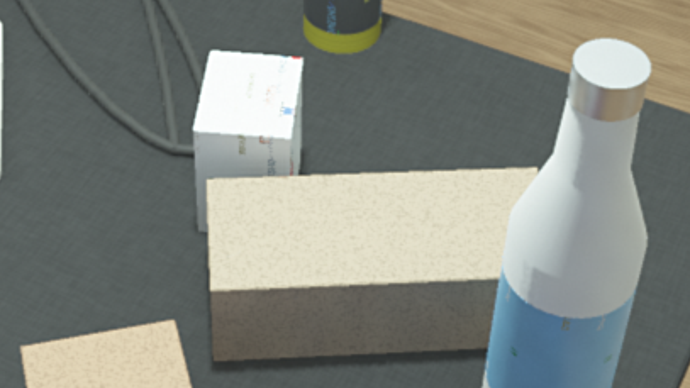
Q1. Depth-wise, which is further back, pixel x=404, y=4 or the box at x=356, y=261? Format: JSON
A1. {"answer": "pixel x=404, y=4"}

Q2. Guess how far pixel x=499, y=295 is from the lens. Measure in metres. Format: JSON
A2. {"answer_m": 0.69}

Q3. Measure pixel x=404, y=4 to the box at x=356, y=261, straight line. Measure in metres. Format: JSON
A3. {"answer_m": 1.64}

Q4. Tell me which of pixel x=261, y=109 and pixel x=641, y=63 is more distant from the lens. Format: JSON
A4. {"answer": "pixel x=261, y=109"}

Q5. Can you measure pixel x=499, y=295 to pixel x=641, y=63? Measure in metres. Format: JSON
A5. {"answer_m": 0.14}

